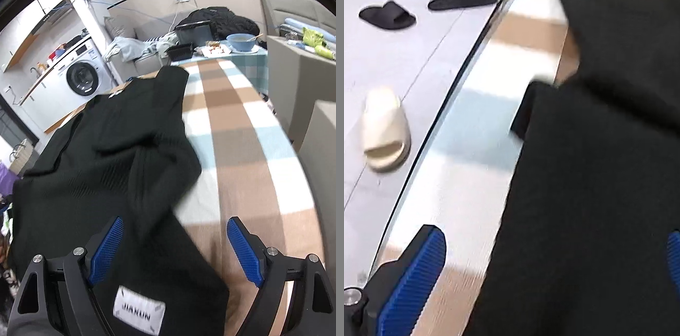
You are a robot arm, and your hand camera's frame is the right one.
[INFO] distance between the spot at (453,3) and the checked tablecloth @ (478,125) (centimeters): 144
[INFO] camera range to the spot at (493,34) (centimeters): 32
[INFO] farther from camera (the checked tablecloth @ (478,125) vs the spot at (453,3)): spot at (453,3)
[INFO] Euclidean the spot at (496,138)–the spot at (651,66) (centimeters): 16
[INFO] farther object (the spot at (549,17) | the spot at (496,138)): spot at (549,17)
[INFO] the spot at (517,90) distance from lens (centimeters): 27
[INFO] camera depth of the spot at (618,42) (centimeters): 29
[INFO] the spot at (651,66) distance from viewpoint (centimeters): 28
